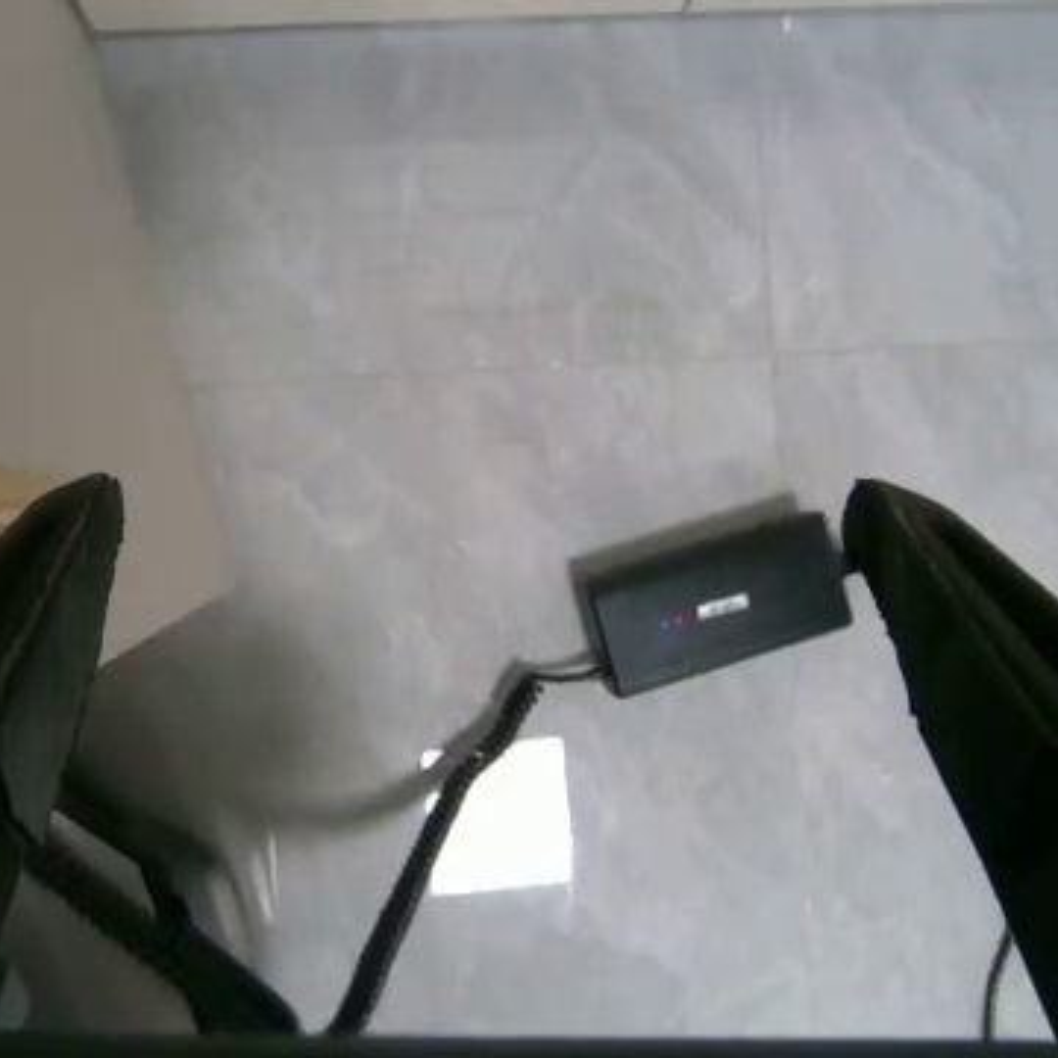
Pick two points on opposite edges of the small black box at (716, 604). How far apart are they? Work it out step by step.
Real size ≈ 9.7 cm
Edges: (698, 543), (734, 661)
Apparent size = √((734 - 698)² + (661 - 543)²) = 123 px
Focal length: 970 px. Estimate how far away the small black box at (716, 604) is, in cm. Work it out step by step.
Depth = focal length · real size / apparent size = 970 · 9.7 / 123 = 76.5 cm
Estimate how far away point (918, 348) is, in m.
0.820
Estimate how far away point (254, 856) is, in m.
0.786
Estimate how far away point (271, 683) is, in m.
0.781
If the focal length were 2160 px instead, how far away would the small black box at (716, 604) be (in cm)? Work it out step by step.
Depth = focal length · real size / apparent size = 2160 · 9.7 / 123 = 170.3 cm
